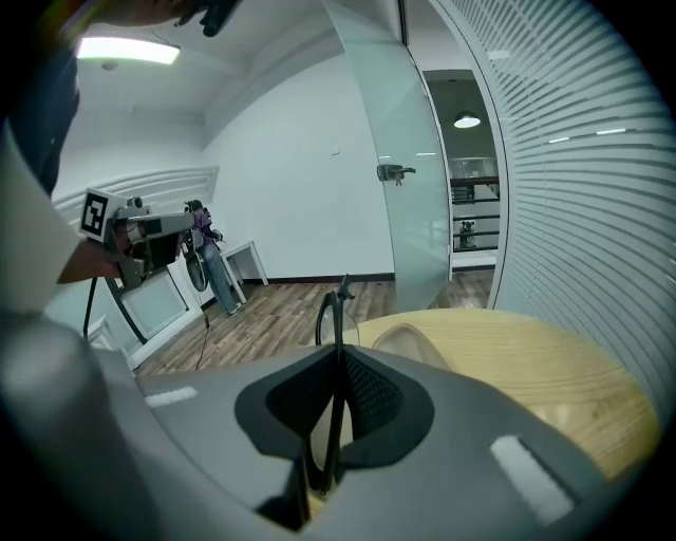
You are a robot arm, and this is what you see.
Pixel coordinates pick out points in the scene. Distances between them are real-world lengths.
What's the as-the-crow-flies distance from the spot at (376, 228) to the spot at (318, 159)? about 0.94 metres
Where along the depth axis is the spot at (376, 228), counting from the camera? about 1.57 metres
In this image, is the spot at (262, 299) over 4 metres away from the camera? no
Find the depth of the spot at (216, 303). about 2.23 metres
